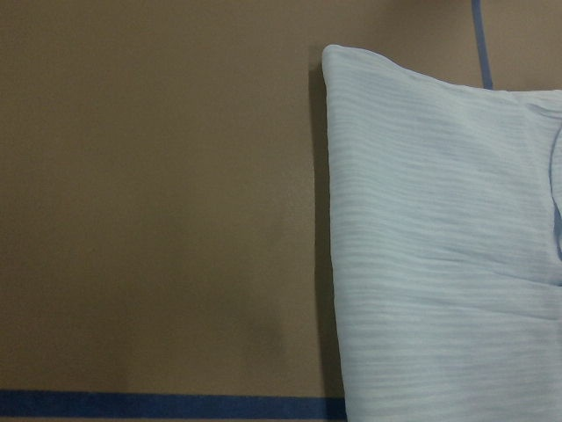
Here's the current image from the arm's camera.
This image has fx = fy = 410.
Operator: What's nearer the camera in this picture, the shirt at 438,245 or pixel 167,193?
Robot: It looks like pixel 167,193 is nearer.
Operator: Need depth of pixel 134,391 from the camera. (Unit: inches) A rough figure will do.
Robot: It's 7 in away.
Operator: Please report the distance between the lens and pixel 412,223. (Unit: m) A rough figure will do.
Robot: It's roughly 0.25 m from the lens.
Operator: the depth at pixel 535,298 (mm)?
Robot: It's 265 mm away.
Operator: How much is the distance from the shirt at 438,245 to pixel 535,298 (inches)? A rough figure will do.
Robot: Looks like 3 in.
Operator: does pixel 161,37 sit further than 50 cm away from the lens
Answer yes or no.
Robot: no
